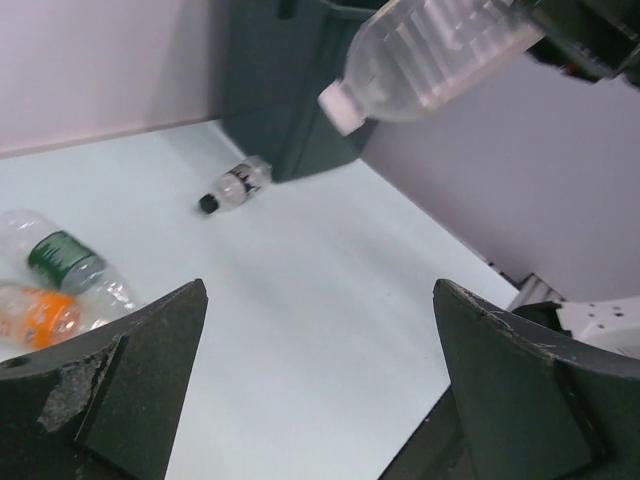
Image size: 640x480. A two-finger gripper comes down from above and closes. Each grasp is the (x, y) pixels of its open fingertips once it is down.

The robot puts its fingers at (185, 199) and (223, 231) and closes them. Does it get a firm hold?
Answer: No

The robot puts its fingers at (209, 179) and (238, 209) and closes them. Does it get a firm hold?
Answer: Yes

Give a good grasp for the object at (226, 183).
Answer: [[212, 178], [251, 206]]

